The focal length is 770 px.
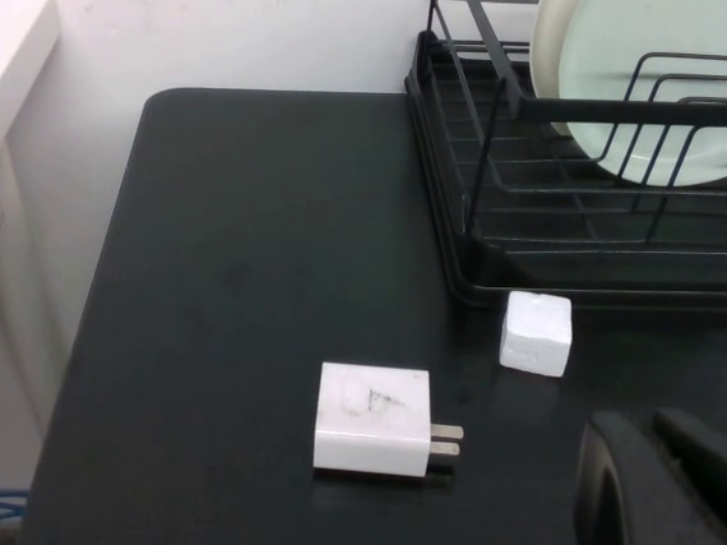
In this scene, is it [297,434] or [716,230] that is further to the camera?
[716,230]

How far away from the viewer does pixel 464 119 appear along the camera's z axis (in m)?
0.621

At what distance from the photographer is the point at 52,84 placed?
27.92 inches

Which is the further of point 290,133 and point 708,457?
point 290,133

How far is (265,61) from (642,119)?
1.317ft

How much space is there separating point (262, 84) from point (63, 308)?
0.371m

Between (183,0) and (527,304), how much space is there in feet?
1.388

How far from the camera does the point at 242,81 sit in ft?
2.349

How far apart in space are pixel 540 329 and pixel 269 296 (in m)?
0.162

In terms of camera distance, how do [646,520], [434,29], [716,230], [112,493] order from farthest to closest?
[434,29], [716,230], [112,493], [646,520]

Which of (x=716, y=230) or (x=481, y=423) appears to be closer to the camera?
(x=481, y=423)

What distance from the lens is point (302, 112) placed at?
2.146ft

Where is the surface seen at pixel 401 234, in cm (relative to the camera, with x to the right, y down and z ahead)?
(2.6, -2.6, 52.7)

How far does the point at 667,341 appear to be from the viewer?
1.485ft

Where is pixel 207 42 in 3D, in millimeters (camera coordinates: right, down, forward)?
(-140, -206, 691)

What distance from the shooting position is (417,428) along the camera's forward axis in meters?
0.356

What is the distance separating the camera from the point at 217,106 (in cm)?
65.5

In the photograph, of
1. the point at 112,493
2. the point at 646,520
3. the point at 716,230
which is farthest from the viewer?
the point at 716,230

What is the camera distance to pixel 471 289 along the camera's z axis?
18.50 inches

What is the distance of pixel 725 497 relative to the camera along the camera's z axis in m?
0.090

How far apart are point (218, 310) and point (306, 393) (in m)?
0.084

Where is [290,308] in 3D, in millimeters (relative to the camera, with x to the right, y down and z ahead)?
(-44, 22, 463)
